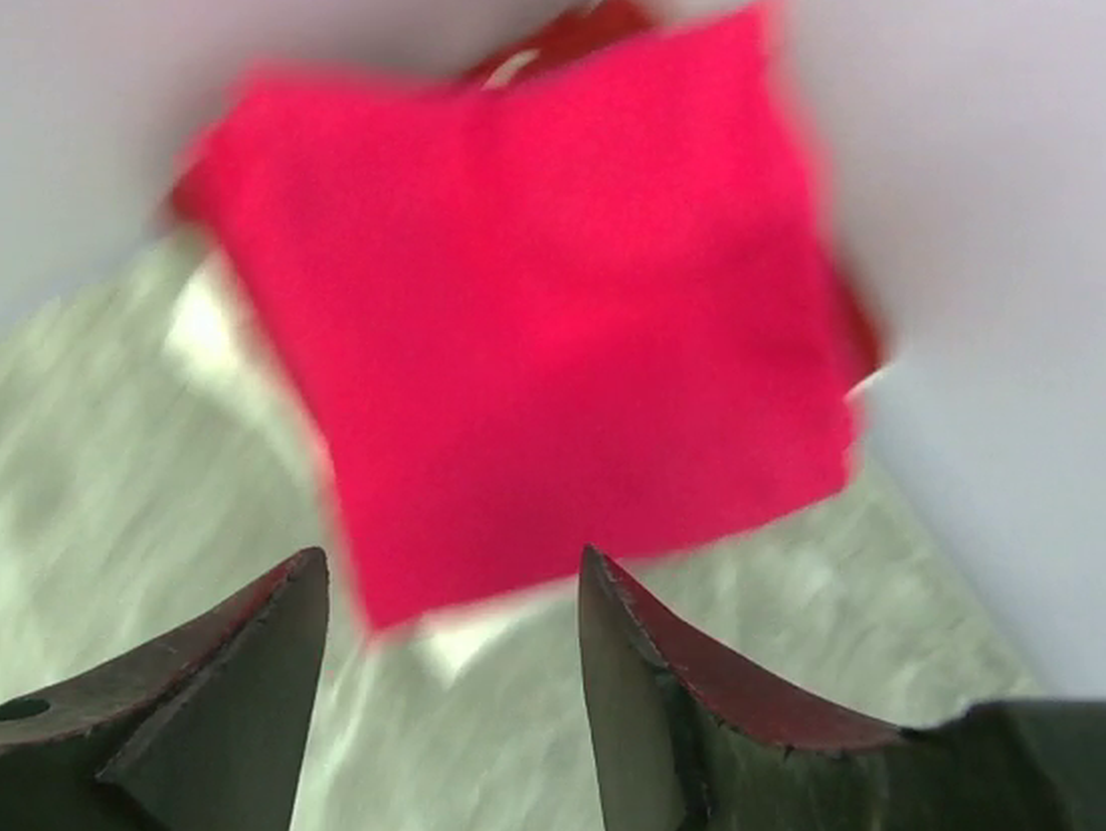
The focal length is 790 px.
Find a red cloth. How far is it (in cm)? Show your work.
Pixel: (545, 296)
Endpoints: (281, 359), (821, 216)
Span in the image = √((821 − 281)² + (359 − 216)²) = 559 px
Physical span ≈ 21.6 cm
Distance = focal length × physical span / span in the image = 790 × 21.6 / 559 = 30.5 cm
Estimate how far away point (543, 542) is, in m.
0.309
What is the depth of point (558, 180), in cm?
30.1
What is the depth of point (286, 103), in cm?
28.0
